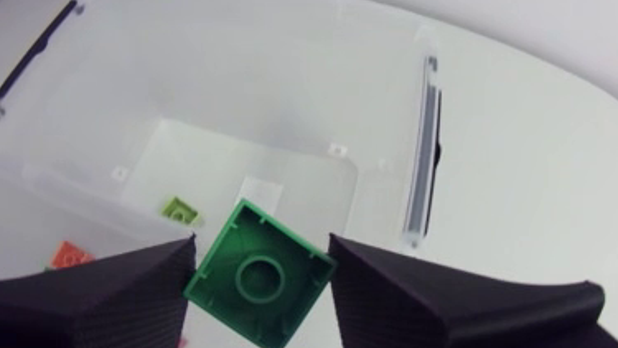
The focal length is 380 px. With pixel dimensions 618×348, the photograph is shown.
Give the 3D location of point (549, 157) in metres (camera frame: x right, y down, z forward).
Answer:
(0.297, -0.015, 0.392)

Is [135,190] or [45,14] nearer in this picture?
[135,190]

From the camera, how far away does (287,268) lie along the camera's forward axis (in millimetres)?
127

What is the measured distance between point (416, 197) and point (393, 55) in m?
0.116

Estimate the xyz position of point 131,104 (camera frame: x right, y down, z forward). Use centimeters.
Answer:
(-17.6, -6.8, 33.9)

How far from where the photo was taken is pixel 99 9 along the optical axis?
257 mm

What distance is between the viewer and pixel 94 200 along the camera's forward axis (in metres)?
0.166

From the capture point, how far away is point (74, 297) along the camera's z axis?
57 millimetres

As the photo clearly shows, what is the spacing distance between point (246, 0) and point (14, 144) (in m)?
0.204

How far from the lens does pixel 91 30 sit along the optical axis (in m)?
0.258

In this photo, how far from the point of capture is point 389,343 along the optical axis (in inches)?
3.05

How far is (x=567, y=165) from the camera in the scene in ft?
1.274

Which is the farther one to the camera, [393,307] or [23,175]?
[23,175]

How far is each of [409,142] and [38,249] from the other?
1.226 feet

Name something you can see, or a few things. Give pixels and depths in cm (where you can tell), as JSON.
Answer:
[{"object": "dark green square duplo brick", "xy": [254, 276], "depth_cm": 12.4}, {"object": "clear plastic container", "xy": [246, 53]}]

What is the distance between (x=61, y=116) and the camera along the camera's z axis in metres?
0.254

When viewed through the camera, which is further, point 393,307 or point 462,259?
point 462,259

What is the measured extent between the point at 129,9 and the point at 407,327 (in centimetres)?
31.7
